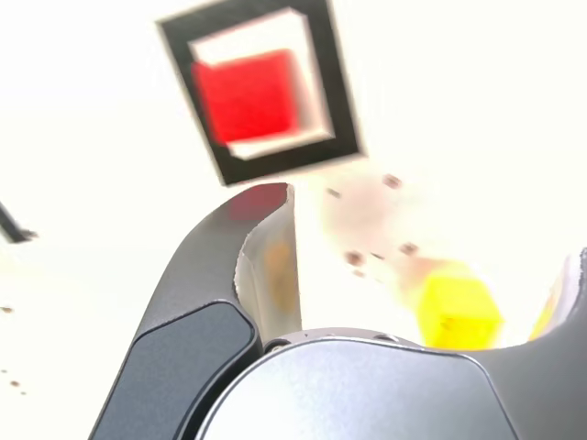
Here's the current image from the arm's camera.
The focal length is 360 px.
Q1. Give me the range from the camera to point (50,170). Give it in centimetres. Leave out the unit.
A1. 25.1

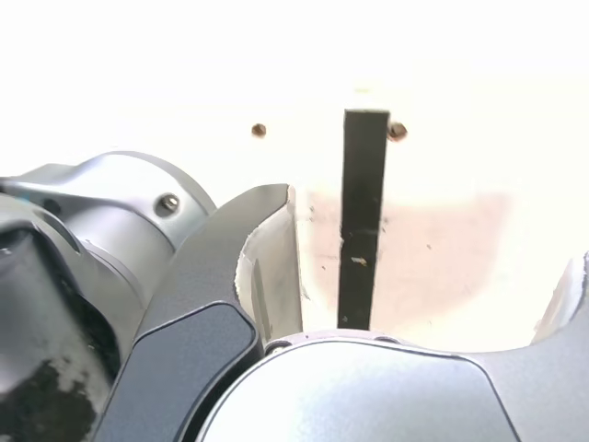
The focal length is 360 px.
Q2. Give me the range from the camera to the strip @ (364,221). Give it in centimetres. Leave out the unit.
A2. 18.7

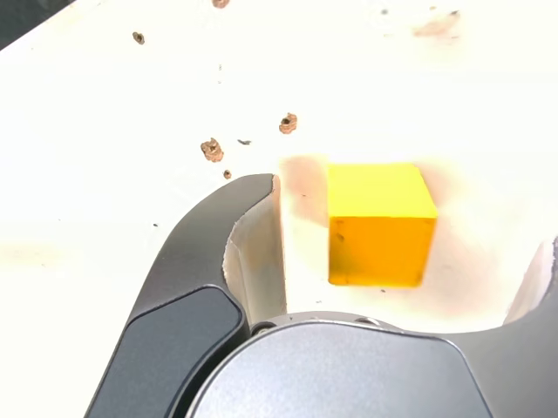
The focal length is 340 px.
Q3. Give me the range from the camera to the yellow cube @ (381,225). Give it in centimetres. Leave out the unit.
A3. 13.0

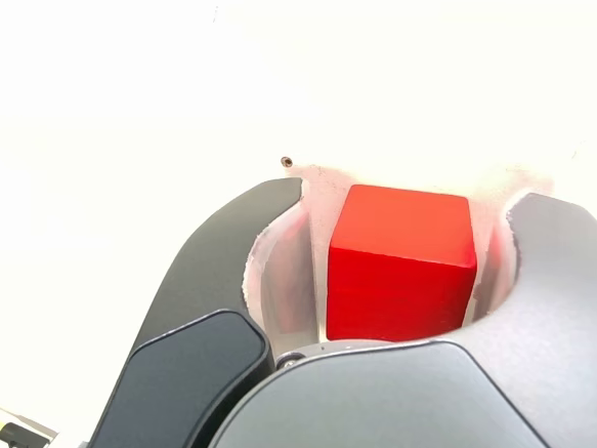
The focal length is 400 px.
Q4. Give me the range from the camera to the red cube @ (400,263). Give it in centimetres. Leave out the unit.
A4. 10.7

